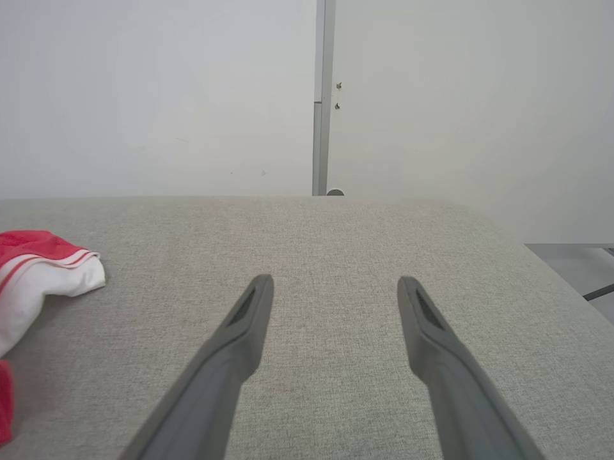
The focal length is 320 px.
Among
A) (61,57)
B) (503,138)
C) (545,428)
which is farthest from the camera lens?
(503,138)

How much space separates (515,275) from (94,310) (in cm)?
36.2

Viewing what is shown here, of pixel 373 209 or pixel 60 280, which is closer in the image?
pixel 60 280

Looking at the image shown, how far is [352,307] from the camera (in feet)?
0.790

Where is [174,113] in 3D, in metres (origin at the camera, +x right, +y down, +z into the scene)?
(-0.228, -0.201, 0.556)

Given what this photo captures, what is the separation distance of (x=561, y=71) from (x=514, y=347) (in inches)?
26.43

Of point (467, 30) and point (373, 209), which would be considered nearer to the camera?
point (373, 209)

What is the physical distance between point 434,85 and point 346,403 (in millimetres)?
616

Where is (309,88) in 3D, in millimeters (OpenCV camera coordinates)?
(4, -246, 546)

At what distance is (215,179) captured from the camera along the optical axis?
630mm

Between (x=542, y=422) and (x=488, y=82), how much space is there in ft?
2.097

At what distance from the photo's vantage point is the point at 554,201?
2.508 ft

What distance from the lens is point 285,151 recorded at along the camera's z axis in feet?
1.995

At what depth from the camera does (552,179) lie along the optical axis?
0.730m

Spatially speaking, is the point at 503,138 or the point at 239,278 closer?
the point at 239,278

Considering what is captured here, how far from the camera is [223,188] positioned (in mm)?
642

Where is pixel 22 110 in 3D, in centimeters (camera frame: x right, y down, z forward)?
(-47.0, -19.8, 53.0)

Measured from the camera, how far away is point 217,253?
294 mm

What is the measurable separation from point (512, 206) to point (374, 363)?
76.2 centimetres

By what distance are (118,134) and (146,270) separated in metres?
0.410

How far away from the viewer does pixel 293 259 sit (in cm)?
29.0

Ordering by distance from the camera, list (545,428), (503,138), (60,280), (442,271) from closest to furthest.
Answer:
(545,428), (60,280), (442,271), (503,138)

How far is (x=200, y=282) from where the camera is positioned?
0.849 feet
